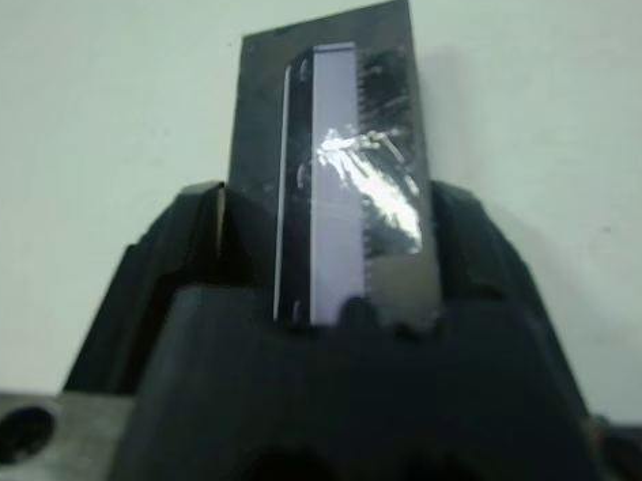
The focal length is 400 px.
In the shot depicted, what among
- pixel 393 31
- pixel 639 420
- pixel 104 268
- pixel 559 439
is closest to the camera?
pixel 559 439

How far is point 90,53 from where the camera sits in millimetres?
169

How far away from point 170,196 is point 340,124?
0.217 ft

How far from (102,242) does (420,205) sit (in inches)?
4.21

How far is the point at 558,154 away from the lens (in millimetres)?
104

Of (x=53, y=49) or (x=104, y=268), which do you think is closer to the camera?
(x=104, y=268)

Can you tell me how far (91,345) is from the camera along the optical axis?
0.221 ft

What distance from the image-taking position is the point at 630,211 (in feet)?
0.314

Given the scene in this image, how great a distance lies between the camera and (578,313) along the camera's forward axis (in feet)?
0.304

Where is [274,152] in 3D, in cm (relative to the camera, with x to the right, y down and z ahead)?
(-1.2, -2.3, 10.4)

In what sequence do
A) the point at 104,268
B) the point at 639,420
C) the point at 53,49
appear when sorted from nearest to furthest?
the point at 639,420, the point at 104,268, the point at 53,49

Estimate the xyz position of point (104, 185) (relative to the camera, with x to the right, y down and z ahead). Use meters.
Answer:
(-0.078, -0.020, 0.144)

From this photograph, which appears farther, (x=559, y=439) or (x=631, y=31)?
(x=631, y=31)

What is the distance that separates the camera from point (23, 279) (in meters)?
0.140

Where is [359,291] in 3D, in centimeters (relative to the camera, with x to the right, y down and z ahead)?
(0.8, 1.1, 8.6)

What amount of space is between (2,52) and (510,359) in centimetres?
24.7

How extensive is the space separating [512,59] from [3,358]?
0.608 feet

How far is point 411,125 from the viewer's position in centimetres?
9.5

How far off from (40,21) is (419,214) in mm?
210

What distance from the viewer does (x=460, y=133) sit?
113mm

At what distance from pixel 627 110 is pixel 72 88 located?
0.645 ft

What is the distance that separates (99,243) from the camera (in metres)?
0.136

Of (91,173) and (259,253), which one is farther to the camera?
(91,173)
